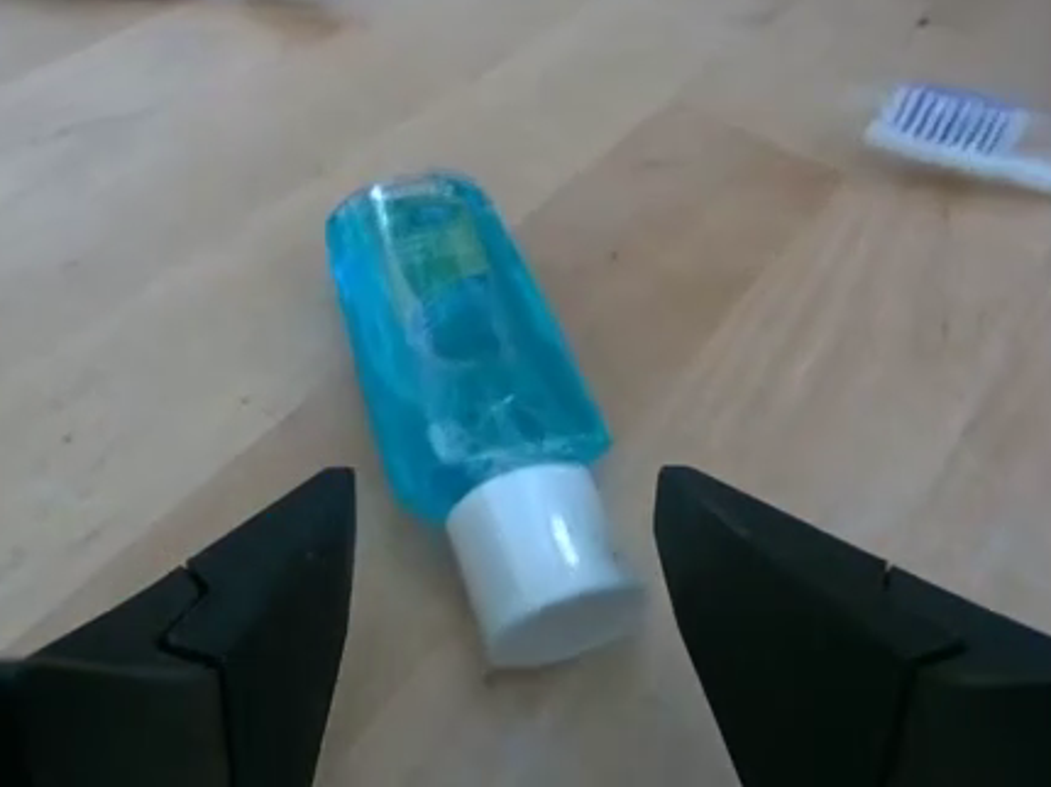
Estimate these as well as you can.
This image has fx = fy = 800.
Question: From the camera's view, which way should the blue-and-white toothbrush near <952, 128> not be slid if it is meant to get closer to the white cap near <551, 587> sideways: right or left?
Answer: right

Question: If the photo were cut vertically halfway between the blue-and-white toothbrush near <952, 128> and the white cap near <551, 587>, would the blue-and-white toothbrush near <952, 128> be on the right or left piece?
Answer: right

